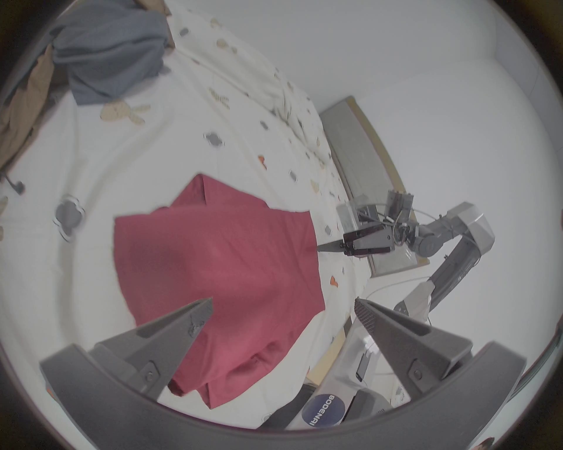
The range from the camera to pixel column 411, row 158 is 89.7cm.
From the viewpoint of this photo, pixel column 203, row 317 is 7.7cm away.
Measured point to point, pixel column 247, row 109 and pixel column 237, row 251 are 45.9cm apart.
